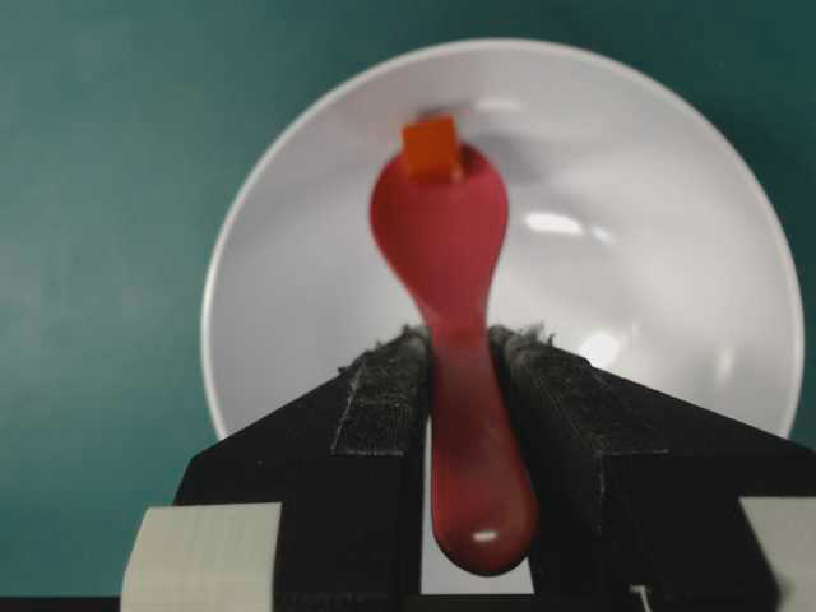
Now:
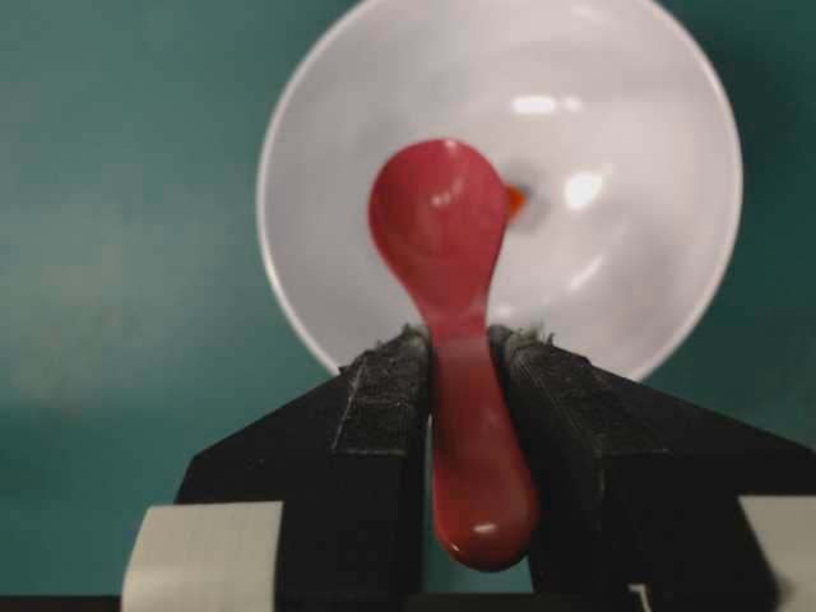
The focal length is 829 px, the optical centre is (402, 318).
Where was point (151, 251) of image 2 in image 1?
[83, 333]
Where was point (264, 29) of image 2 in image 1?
[220, 75]
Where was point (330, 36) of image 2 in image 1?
[298, 127]
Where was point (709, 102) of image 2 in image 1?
[763, 252]
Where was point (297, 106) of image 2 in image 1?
[256, 208]
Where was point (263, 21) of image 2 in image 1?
[219, 64]
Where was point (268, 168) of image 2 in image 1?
[219, 286]
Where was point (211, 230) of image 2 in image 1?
[154, 313]
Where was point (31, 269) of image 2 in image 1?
out of view
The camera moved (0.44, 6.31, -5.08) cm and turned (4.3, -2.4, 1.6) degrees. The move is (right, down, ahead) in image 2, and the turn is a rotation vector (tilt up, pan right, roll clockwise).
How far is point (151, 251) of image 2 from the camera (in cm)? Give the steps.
Match in image 1: (83, 333)
Lens distortion: small
With the camera's turn undone = (83, 333) rotated by (-4.3, 2.4, -1.6) degrees = (122, 403)
Shift in y = 403 − 251 = 152 px
Pixels from centre = 403 − 318 = 85 px
Depth = (focal length × move down − pixels from centre × move ahead) ÷ shift = (829 × 6.31 − 85 × (-5.08)) ÷ 152 = (5230.99 − (-431.8)) ÷ 152 = 5662.79 ÷ 152 = 37.3 cm
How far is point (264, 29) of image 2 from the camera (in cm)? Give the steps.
Match in image 1: (220, 75)
Lens distortion: small
With the camera's turn undone = (220, 75) rotated by (-4.3, 2.4, -1.6) degrees = (253, 147)
Shift in y = 147 − 29 = 118 px
Pixels from centre = 147 − 318 = -171 px
Depth = (focal length × move down − pixels from centre × move ahead) ÷ shift = (829 × 6.31 − (-171) × (-5.08)) ÷ 118 = (5230.99 − 868.68) ÷ 118 = 4362.31 ÷ 118 = 37.0 cm
